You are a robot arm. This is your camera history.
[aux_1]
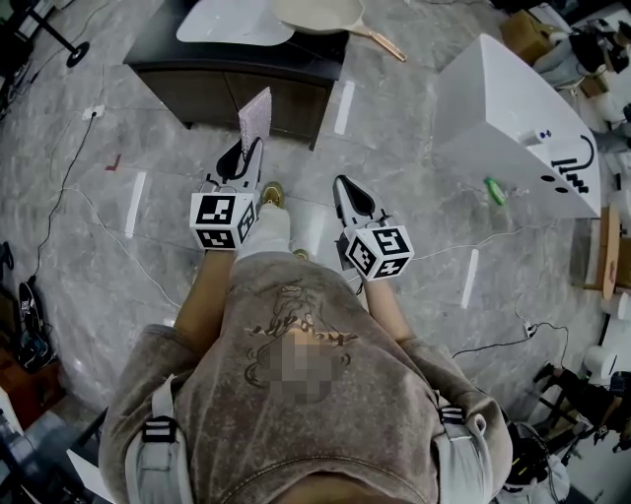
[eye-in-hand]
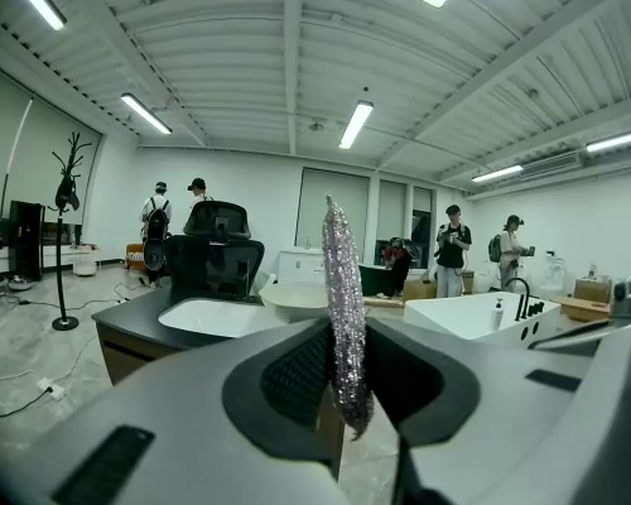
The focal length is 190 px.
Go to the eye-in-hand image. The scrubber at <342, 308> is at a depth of 0.10 metres.
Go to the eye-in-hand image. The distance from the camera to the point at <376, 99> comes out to 1.86 metres.
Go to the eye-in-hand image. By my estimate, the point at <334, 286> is 0.10 metres from the camera.
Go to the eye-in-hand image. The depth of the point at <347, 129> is 2.22 metres.
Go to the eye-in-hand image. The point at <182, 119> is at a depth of 2.42 metres.
